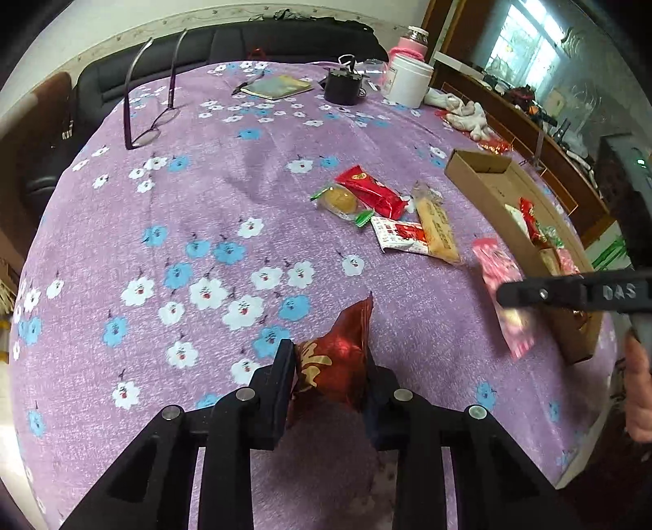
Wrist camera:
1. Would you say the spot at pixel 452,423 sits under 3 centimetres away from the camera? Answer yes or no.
no
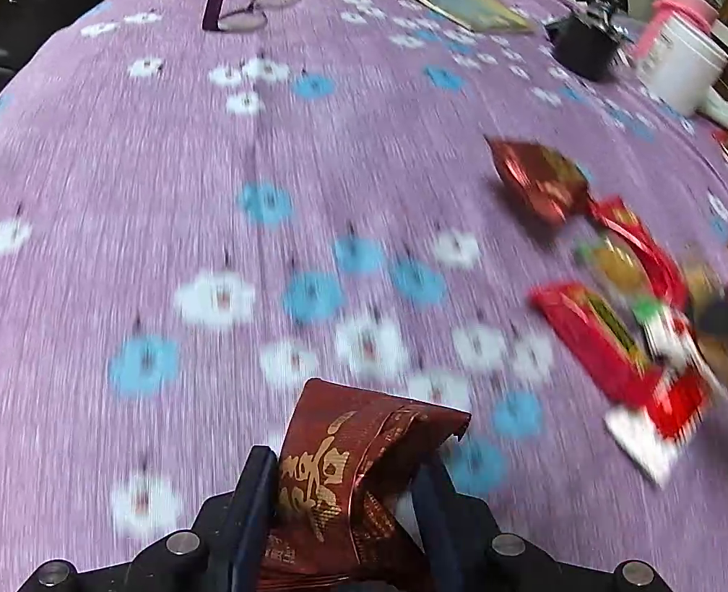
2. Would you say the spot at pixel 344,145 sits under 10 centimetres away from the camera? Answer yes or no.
no
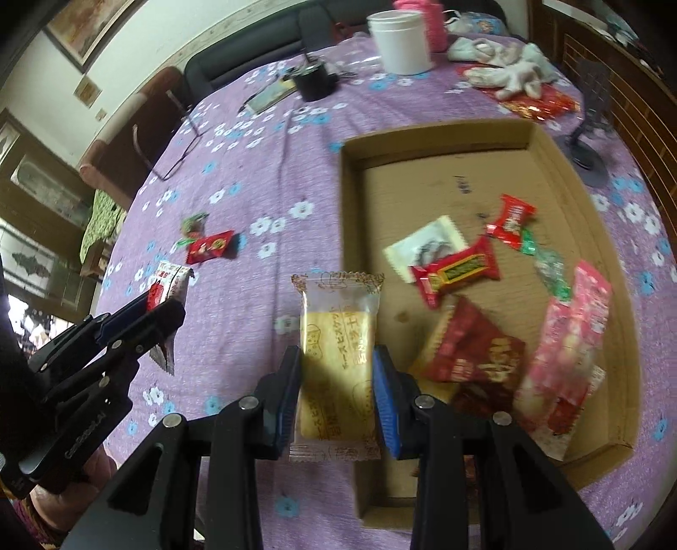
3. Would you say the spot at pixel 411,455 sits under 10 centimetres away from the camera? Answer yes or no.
yes
